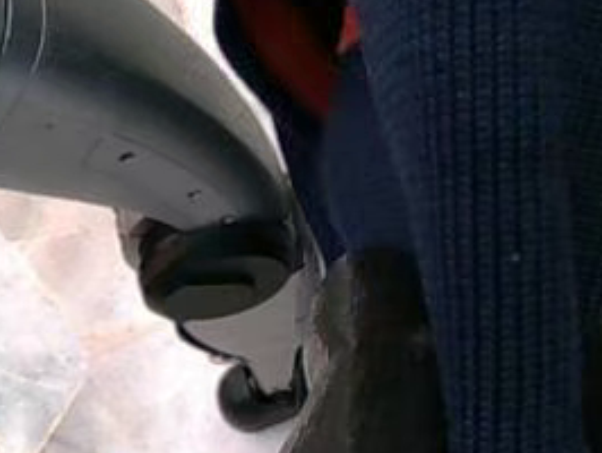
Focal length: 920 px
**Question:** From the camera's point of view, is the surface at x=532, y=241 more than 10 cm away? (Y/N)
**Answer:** N

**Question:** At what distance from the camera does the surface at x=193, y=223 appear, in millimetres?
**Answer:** 414

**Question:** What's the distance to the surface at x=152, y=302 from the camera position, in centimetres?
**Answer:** 43.5

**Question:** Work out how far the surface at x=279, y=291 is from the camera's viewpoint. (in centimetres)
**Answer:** 46.8

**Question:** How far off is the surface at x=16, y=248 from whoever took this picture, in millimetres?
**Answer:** 902

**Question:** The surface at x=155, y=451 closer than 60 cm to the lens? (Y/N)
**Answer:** N

